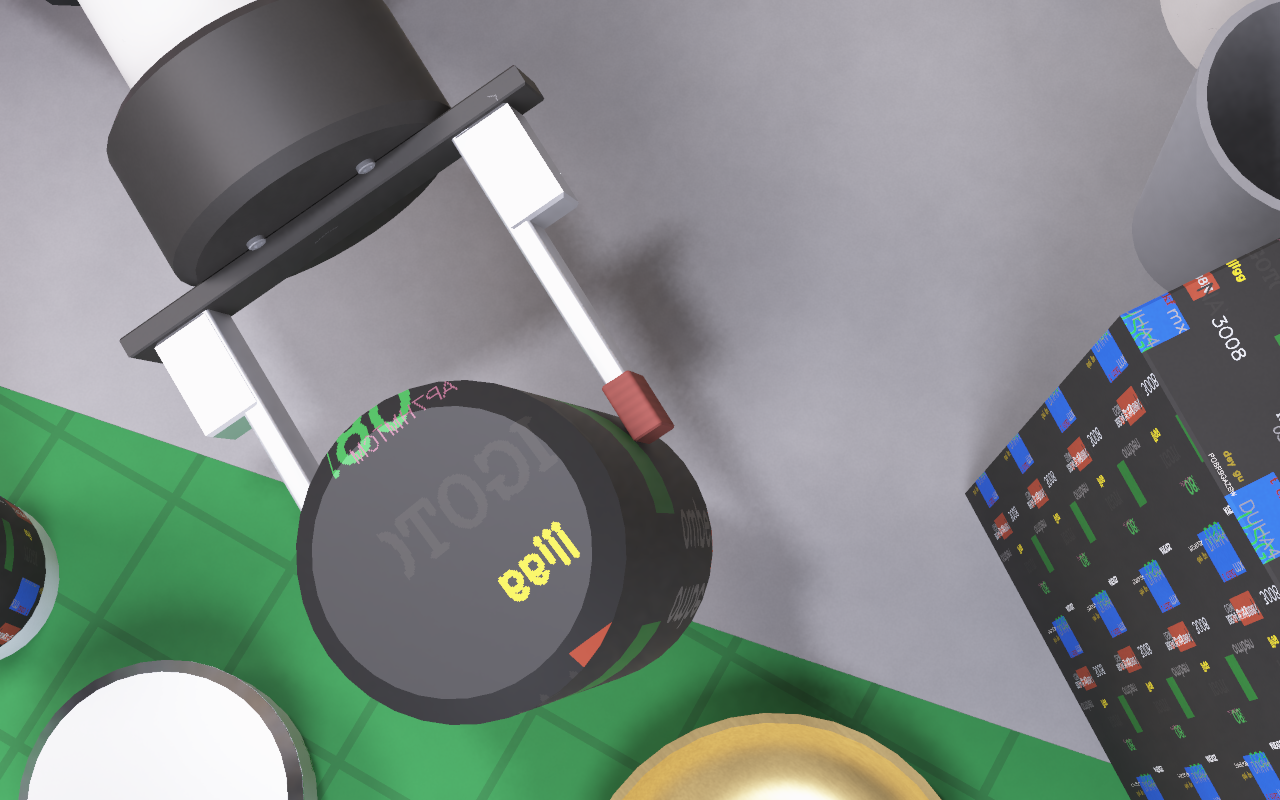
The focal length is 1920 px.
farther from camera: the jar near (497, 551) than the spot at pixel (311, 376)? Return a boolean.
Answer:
False
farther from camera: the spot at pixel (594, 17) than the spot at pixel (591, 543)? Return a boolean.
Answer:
True
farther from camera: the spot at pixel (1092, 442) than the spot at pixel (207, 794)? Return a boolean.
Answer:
False
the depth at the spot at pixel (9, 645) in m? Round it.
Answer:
0.60 metres
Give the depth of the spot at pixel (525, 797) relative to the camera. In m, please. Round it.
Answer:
0.60 metres
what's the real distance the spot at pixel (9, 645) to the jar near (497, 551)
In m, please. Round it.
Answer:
0.26 metres
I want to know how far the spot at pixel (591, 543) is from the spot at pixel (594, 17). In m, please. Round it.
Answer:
0.31 metres
